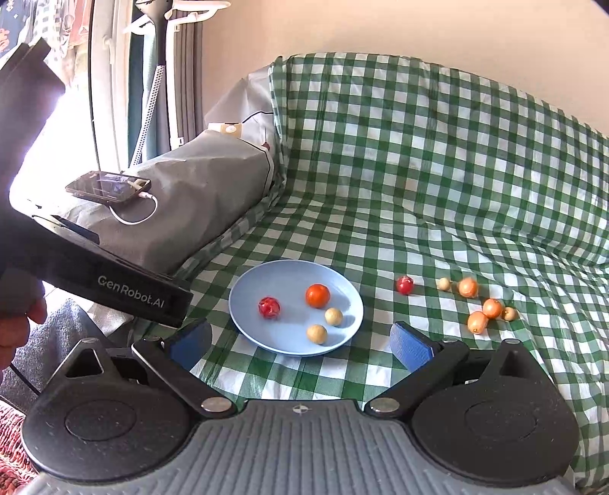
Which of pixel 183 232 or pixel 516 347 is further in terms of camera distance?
pixel 183 232

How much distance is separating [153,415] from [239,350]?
326 millimetres

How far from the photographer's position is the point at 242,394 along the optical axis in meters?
0.31

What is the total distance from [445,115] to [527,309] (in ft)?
1.67

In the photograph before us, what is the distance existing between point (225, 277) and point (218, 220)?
126 millimetres

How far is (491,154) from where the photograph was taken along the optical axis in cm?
59.7

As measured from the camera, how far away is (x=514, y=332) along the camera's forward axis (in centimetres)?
39.6

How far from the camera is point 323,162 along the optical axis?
2.441 ft

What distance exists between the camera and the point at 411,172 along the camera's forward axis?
68.9 centimetres

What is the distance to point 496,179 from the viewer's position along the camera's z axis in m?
0.61

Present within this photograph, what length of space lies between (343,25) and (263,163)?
23.26 inches

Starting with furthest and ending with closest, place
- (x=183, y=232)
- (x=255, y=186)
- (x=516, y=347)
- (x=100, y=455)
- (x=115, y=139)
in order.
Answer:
(x=115, y=139) → (x=255, y=186) → (x=183, y=232) → (x=516, y=347) → (x=100, y=455)

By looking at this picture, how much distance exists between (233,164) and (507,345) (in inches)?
22.41

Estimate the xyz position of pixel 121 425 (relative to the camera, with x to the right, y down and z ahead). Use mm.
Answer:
(-38, 35, 43)

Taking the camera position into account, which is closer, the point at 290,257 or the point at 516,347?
the point at 516,347

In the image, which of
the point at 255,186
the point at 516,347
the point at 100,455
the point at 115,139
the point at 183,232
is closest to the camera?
the point at 100,455

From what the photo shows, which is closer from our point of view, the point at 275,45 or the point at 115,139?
the point at 275,45

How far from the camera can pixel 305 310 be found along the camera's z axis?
426 millimetres

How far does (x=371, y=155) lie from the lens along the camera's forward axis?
707mm

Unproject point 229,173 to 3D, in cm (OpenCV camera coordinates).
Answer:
(-14.6, -16.6, 54.8)

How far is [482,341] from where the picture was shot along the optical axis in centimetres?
38.5

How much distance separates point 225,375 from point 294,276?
0.21 m

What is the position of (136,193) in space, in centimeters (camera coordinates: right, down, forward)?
(-24.1, -9.0, 35.7)
